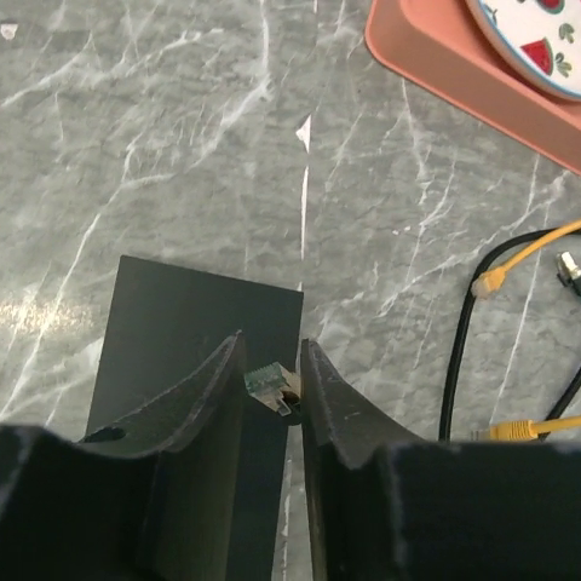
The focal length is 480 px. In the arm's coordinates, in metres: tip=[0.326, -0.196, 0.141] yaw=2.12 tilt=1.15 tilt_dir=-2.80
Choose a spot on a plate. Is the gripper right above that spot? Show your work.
Plate: at (575, 49)
Spot straight below the gripper: (190, 371)
Error right in the picture ≈ 0.297 m
Error up in the picture ≈ 0.274 m
Picture right, in the arm's axes = (cos(yaw), sin(yaw)) = (cos(2.12), sin(2.12)) = (-0.522, 0.853)
Picture up, in the arm's axes = (-sin(yaw), cos(yaw)) = (-0.853, -0.522)
Move = error right × picture right + error up × picture up = 0.297 × (-0.522, 0.853) + 0.274 × (-0.853, -0.522) = (-0.389, 0.110) m
New position = tip + move = (0.326, -0.196) + (-0.389, 0.110) = (-0.063, -0.086) m
Distance to move = √((-0.389)² + 0.110²) = 0.404 m
Lined up (within 0.02 m)? 0.404 ≥ 0.02, so no
